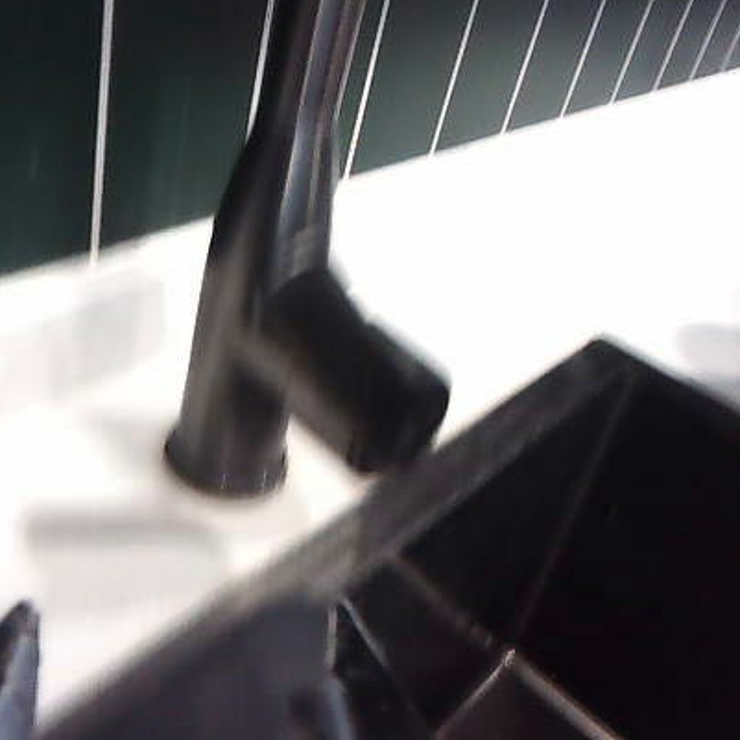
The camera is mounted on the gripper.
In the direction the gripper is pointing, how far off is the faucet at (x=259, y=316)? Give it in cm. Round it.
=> 16 cm ahead.
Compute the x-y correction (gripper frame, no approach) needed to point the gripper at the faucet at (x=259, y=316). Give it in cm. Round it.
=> It's 1 cm right and 5 cm down.
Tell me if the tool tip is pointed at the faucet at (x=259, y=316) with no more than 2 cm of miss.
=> No.
